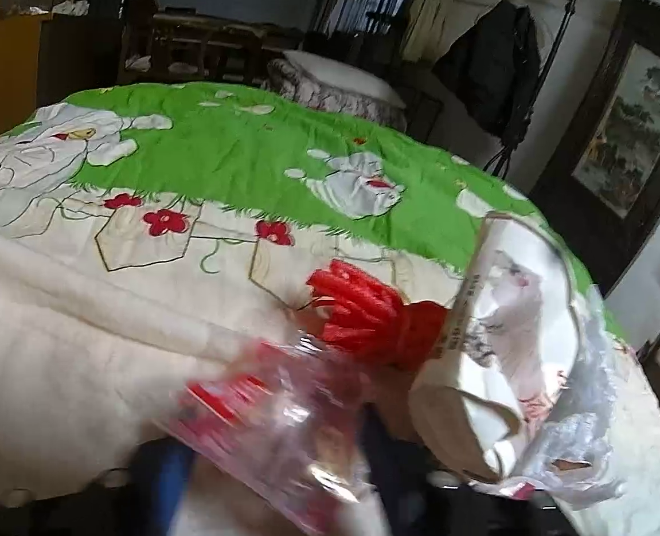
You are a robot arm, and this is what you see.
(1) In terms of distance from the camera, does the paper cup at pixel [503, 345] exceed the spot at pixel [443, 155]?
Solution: no
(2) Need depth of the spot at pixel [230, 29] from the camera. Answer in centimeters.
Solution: 184.5
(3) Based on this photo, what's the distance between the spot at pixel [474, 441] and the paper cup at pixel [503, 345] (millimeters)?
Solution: 33
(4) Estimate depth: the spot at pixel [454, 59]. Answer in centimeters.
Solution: 128.5
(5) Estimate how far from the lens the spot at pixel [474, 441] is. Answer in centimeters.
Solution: 9.3
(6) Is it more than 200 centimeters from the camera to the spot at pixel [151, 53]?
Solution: no
